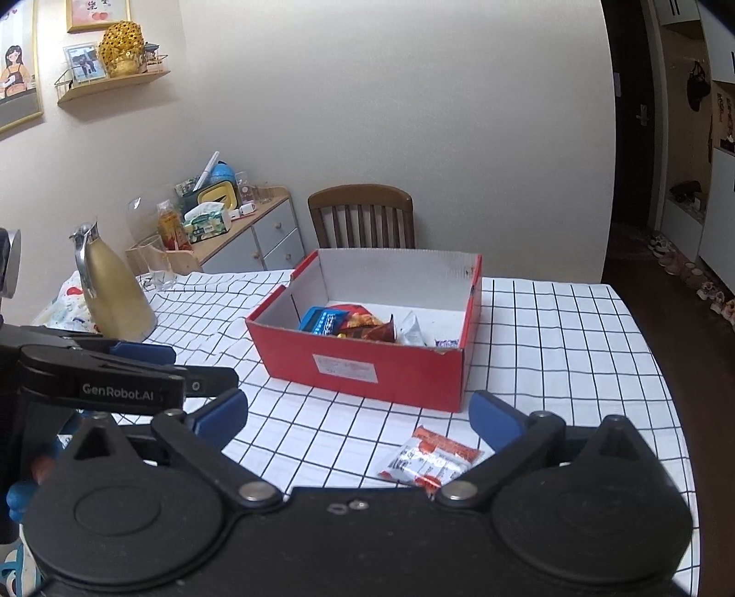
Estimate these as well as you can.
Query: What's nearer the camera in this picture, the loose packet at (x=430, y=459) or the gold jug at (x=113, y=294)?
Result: the loose packet
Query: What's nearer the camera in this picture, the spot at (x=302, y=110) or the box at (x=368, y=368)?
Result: the box at (x=368, y=368)
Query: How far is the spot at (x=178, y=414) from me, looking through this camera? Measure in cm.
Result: 8.8 centimeters
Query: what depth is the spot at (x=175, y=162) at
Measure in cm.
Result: 111.9 centimeters
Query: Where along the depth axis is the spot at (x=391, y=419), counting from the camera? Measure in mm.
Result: 400 millimeters
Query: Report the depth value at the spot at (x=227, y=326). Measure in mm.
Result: 611 millimeters
